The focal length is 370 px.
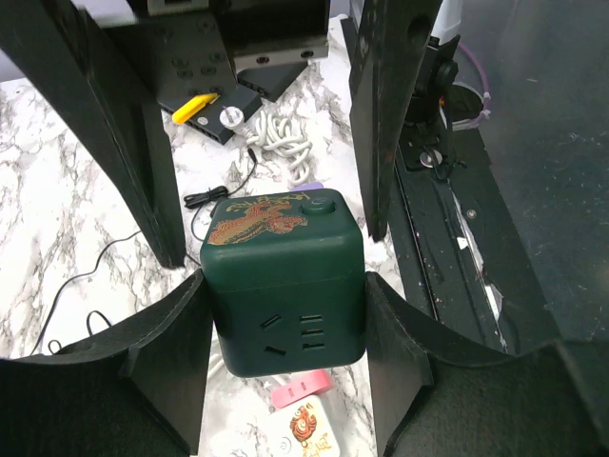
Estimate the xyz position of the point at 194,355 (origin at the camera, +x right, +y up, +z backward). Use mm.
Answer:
(-33, -36, -110)

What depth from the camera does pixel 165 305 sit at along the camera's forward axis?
10.5 centimetres

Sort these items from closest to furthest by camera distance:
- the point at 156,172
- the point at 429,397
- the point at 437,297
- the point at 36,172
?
the point at 429,397, the point at 156,172, the point at 437,297, the point at 36,172

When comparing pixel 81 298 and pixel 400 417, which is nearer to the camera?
pixel 400 417

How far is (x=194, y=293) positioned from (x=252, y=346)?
0.113 feet

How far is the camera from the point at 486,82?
575 mm

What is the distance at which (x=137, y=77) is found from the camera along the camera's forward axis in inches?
5.81

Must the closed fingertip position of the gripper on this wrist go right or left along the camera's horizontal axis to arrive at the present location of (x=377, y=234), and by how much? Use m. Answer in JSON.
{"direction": "right", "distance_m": 0.036}

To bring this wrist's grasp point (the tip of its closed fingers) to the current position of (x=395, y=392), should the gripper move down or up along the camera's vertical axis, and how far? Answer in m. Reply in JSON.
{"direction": "down", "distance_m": 0.020}

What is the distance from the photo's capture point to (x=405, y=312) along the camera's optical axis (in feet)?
0.329

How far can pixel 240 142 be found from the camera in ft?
1.933

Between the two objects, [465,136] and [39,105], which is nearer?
[465,136]

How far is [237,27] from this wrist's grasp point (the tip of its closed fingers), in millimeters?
105

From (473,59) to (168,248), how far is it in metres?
0.628

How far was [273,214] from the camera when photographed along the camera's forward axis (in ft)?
0.475

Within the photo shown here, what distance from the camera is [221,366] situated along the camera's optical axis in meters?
0.432

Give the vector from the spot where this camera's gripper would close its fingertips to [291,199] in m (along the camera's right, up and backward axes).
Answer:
(0.000, 0.033, -0.009)

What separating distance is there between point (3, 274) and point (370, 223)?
2.002 ft

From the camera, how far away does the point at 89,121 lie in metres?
0.116

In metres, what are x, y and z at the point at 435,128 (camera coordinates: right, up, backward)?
(0.187, 0.153, -0.543)

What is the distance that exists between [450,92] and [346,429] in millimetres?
500

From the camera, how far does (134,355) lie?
0.073 meters

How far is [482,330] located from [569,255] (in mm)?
145

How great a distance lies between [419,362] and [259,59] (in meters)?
0.145

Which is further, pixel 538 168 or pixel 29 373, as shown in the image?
pixel 538 168

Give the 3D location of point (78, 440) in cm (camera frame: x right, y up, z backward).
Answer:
(-3.7, -3.3, -5.9)

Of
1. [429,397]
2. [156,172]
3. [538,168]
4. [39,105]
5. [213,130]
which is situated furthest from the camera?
[39,105]
